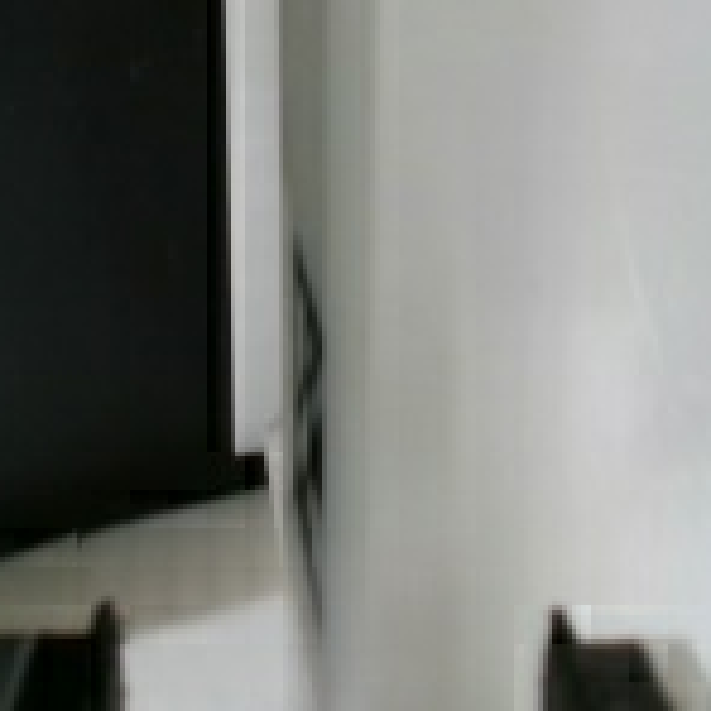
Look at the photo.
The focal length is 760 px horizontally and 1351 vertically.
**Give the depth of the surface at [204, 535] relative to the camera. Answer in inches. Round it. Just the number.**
8

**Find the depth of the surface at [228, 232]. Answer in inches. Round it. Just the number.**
7

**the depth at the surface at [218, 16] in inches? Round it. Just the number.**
7

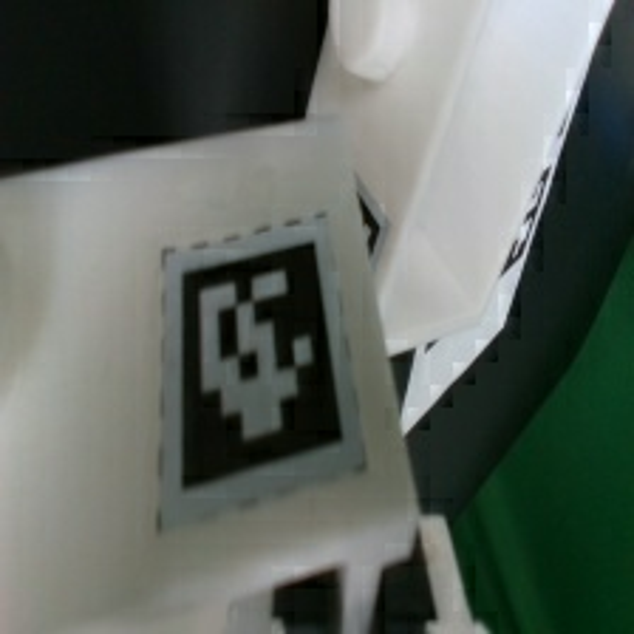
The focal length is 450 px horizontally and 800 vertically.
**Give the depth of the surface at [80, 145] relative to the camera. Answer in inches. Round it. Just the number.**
4

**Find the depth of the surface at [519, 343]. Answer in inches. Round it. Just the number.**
17

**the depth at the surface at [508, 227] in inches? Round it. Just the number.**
7

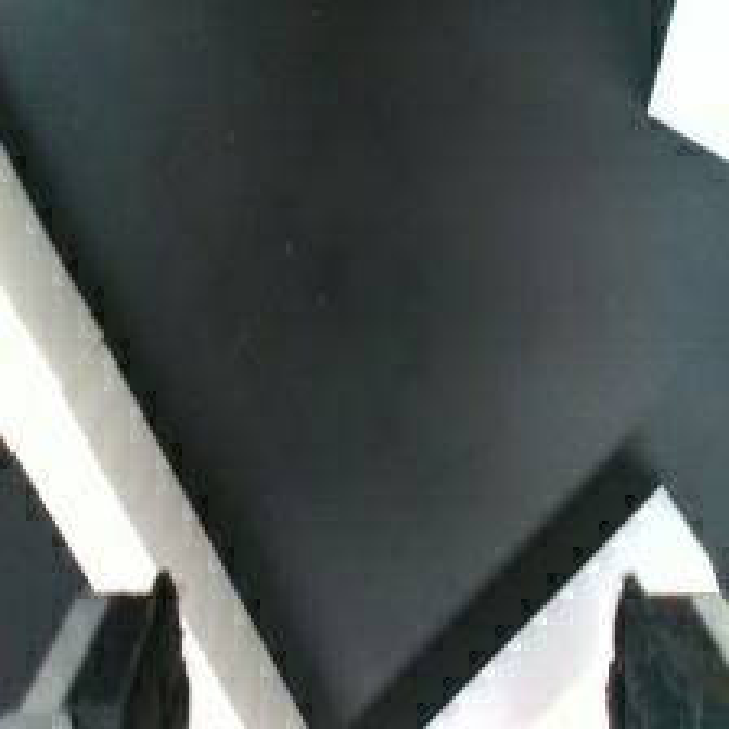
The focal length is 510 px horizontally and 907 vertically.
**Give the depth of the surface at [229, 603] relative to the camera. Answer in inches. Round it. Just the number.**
8

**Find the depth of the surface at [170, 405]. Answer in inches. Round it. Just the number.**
8

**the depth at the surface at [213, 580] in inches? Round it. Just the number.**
8

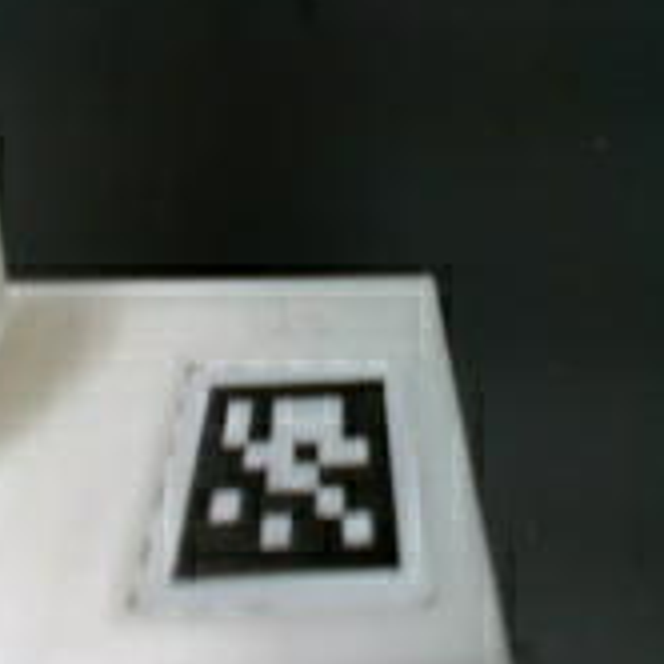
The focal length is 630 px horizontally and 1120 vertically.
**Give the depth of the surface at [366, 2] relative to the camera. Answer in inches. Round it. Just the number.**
6

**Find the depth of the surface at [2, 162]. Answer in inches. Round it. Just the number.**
6

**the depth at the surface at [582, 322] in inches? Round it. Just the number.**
6

